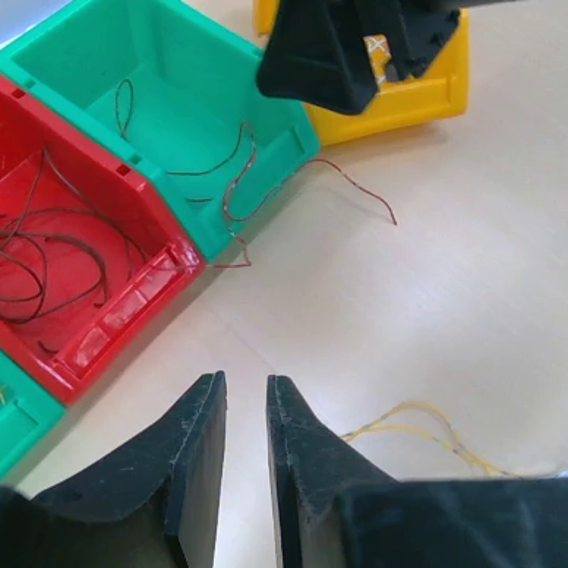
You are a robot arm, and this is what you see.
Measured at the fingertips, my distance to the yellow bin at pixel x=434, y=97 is 0.325 m.
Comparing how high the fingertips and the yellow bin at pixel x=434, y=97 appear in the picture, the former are lower.
